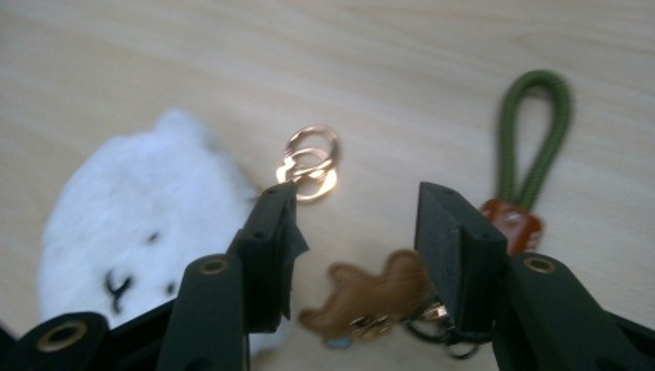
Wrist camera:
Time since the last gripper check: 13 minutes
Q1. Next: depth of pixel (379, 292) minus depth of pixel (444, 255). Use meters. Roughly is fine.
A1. 0.06

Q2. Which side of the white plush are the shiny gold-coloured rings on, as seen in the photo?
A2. The gold-coloured rings are to the right of the white plush.

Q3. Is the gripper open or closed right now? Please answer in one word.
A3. Open

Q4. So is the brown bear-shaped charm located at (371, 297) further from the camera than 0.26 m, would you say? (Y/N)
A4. N

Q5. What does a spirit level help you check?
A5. A spirit level helps you check whether a surface is level or upright.

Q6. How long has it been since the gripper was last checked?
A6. It has been 13 minutes since the last gripper check.

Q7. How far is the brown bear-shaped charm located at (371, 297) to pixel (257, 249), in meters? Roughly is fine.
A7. 0.09

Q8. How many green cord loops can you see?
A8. There is one green cord loop.

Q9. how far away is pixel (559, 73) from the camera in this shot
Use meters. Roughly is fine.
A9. 0.16

